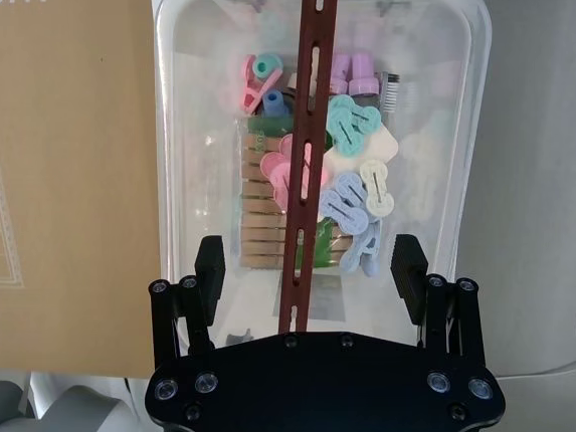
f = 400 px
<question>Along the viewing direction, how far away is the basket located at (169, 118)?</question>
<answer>25.8 cm</answer>
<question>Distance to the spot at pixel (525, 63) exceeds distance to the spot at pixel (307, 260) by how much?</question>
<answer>61.5 cm</answer>
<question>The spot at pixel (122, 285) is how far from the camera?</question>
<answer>49.6 cm</answer>
